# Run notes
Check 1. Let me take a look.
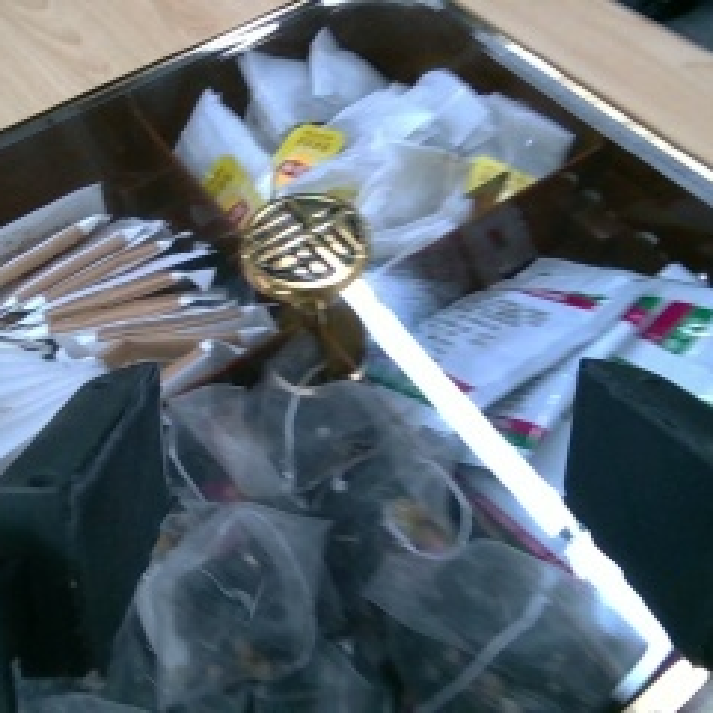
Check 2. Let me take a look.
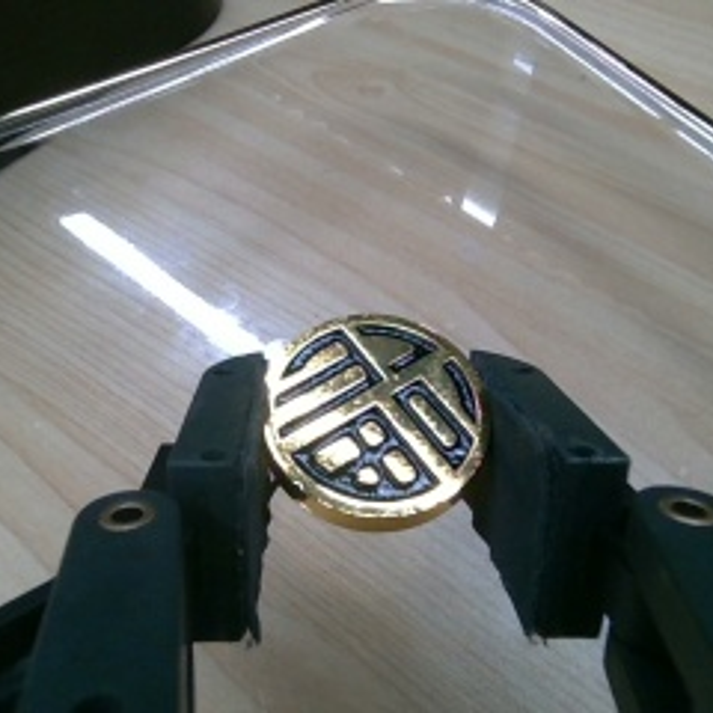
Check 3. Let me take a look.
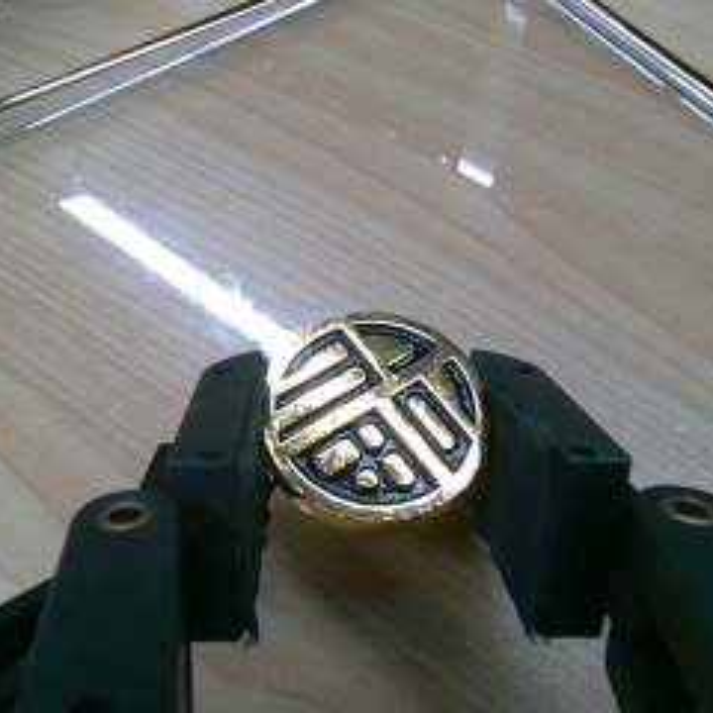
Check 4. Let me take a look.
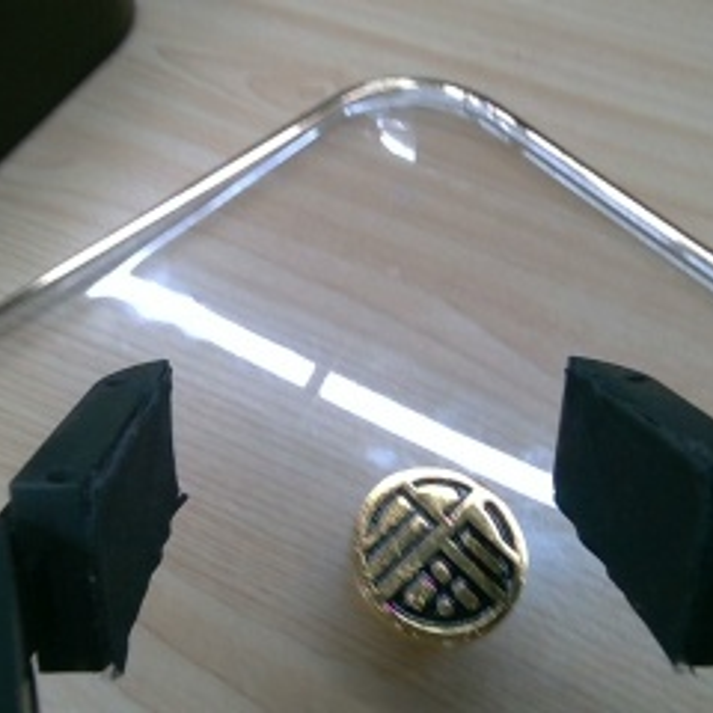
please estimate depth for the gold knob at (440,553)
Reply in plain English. The gold knob at (440,553) is at a depth of 12.4 cm.
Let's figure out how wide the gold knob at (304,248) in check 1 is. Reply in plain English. To fit around the gold knob at (304,248) in check 1, the fingers should spread 3.3 cm.
